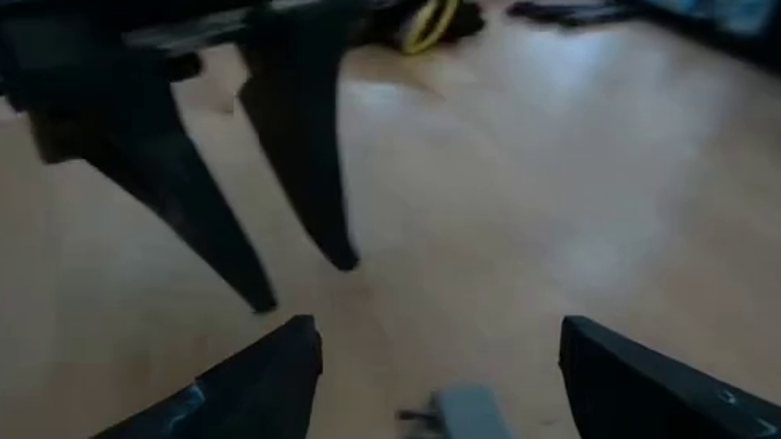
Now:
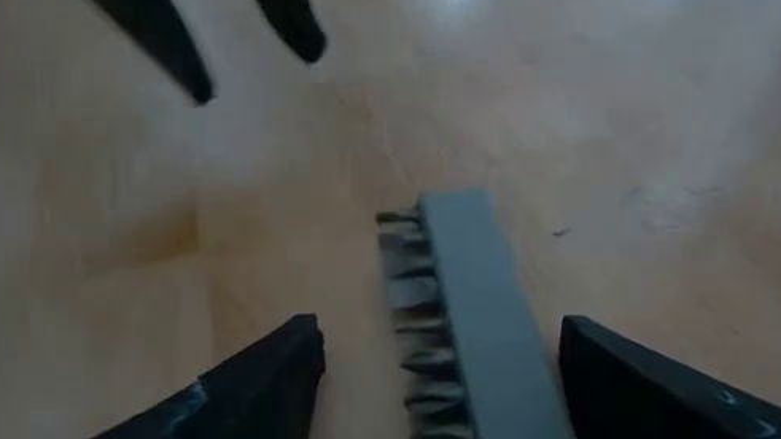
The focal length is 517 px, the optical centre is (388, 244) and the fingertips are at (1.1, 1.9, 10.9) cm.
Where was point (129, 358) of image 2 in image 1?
out of view
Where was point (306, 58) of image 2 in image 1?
[341, 267]
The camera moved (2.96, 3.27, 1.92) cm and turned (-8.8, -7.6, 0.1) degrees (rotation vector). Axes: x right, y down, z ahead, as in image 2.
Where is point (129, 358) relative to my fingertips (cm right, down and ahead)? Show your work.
In image 1: out of view, so can't triangulate
Depth by eye ≈ 10.4 cm
Right of the camera = (x - centre x) * depth / focal length = (129 - 388) * 10.4 / 517 = -5.2 cm
Down from the camera = (y - centre y) * depth / focal length = (358 - 244) * 10.4 / 517 = 2.3 cm
Offset = (right, down, depth) - fingertips = (-5.2, 2.3, 10.4) - (1.1, 1.9, 10.9) = (-6.3, 0.4, -0.5) cm
Would closing now pinch that exact spot? no
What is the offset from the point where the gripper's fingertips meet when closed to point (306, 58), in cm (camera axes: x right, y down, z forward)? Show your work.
In image 1: (341, 267)
Lens distortion: small
With the camera's turn undone = (341, 267) rotated by (8.8, 7.6, -0.1) degrees = (410, 187)
Parallax in y = 187 - 58 = 129 px
Pixels from centre = 187 - 244 = -57 px
Depth = (focal length * move down - pixels from centre * move ahead) / parallax = (517 * 3.27 - (-57) * 1.92) / 129 = (1690.59 - (-109.44)) / 129 = 1800.03 / 129 = 14.0 cm
Right of the camera = (x - centre x) * depth / focal length = (306 - 388) * 14.0 / 517 = -2.2 cm
Down from the camera = (y - centre y) * depth / focal length = (58 - 244) * 14.0 / 517 = -5.0 cm
Offset = (right, down, depth) - fingertips = (-2.2, -5.0, 14.0) - (1.1, 1.9, 10.9) = (-3.3, -6.9, 3.1) cm
Would closing now pinch that exact spot? no
